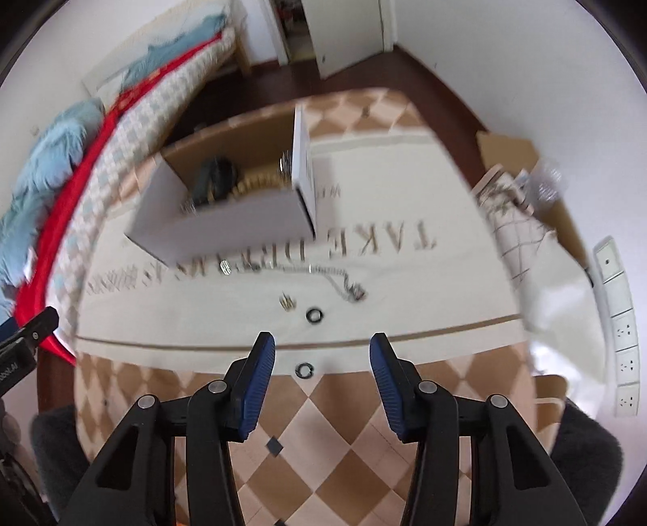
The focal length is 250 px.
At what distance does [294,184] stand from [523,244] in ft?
1.77

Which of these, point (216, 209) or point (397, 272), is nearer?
point (216, 209)

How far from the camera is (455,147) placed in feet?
2.77

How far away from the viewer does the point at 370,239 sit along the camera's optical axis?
0.22 m

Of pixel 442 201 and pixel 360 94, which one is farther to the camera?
pixel 360 94

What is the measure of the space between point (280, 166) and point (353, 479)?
0.32 m

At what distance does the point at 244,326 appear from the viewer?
208 mm

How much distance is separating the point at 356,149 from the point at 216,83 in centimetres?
218.3

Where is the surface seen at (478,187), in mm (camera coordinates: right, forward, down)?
(415, 538, -231)

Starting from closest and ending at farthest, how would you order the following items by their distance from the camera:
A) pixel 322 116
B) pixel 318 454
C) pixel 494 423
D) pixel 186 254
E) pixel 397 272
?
1. pixel 494 423
2. pixel 318 454
3. pixel 397 272
4. pixel 186 254
5. pixel 322 116

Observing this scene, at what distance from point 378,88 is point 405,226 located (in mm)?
1356

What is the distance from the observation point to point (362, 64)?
1.27 meters

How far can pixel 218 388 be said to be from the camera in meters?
0.07

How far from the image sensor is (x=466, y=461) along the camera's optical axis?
131 mm

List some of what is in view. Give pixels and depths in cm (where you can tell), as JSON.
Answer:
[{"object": "silver chain", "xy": [336, 279]}, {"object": "white cardboard box", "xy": [227, 227], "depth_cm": 20.0}, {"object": "paper bag", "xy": [526, 227], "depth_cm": 44.1}, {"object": "dark pouch", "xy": [214, 178], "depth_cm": 23.3}]

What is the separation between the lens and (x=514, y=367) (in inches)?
5.95

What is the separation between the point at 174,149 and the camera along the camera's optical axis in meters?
0.23

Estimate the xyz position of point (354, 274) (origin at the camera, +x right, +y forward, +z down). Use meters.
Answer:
(0.027, 0.209, 0.000)
